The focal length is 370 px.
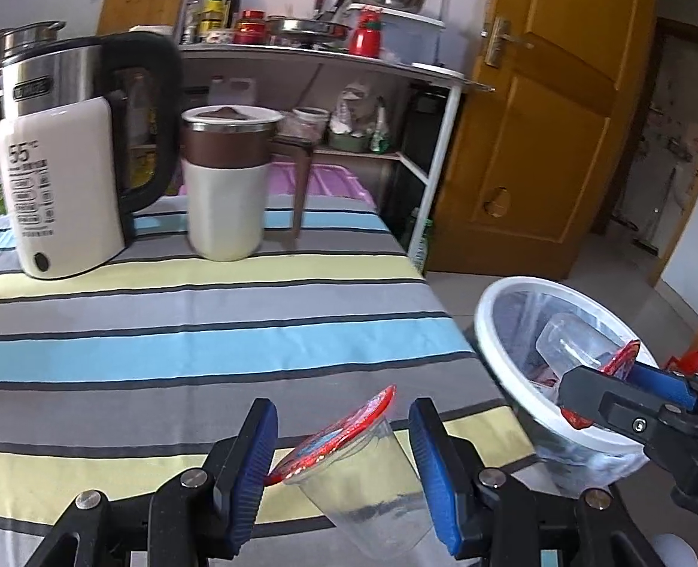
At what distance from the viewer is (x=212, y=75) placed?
1052 mm

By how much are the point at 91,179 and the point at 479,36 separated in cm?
150.3

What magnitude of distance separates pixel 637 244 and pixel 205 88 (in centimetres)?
353.4

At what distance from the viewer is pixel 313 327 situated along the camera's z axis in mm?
284

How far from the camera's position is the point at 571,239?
4.752 ft

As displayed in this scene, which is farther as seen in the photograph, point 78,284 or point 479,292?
point 479,292

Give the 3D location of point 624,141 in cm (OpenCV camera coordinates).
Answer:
(118.5, -64.1, 117.9)

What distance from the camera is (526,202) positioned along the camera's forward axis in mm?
1298

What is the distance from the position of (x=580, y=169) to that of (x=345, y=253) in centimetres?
136.0

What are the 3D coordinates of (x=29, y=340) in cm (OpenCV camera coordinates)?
(-25.5, 3.9, 20.8)

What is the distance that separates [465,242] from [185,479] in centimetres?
138.2

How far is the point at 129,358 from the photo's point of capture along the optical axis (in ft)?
0.73

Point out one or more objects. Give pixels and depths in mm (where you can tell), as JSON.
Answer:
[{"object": "beige jug", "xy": [227, 186], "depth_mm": 293}, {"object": "wooden door", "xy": [547, 132], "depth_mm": 1132}, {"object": "white kettle", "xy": [62, 180], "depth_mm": 237}, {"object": "tabletop", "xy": [206, 324], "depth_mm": 266}, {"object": "white bin", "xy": [505, 360], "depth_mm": 280}, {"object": "clear cup", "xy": [367, 485]}]

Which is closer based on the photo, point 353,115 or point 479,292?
point 353,115

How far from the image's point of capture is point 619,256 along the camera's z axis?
2.23 meters

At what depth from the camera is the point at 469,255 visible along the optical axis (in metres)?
1.39

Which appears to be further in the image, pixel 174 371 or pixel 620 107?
pixel 620 107

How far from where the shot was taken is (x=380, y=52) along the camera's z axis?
0.87 meters
